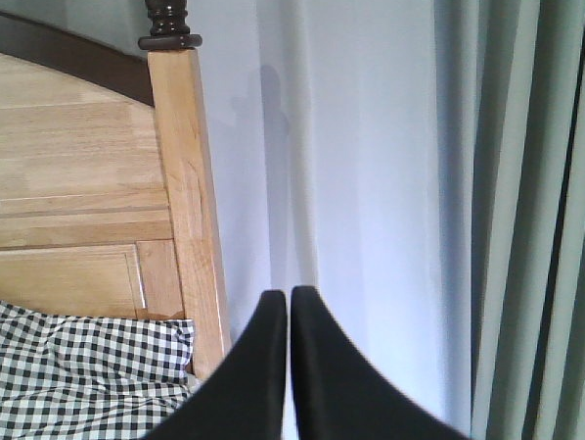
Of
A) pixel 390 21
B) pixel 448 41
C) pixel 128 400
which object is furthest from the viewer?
pixel 448 41

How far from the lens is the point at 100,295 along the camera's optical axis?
0.826 m

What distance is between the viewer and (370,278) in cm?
90.9

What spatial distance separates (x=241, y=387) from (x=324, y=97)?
2.586 ft

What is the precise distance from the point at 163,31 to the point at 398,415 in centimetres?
70.1

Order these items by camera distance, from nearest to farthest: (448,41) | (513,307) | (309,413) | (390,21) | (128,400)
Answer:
1. (309,413)
2. (128,400)
3. (390,21)
4. (448,41)
5. (513,307)

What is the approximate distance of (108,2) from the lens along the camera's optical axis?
0.789 meters

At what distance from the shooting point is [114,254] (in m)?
0.800

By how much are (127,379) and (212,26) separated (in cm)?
58.8

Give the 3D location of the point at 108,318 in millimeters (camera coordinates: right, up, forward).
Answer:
(-310, -166, 824)

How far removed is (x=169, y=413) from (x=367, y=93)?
59.3 centimetres

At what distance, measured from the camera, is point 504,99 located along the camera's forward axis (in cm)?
88.6

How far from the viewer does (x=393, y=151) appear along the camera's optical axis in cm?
84.9

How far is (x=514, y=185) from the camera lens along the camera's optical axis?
94.7cm

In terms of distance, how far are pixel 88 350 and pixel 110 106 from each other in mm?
385

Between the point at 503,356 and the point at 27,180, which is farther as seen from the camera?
the point at 503,356

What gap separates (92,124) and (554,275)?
0.923m

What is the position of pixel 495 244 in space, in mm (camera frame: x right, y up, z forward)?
(405, -48, 980)

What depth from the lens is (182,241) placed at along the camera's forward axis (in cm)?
77.6

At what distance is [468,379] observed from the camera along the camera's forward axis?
1.080 m

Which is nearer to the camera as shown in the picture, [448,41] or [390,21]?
[390,21]

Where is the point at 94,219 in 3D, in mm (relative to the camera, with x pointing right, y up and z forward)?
(-318, 2, 779)
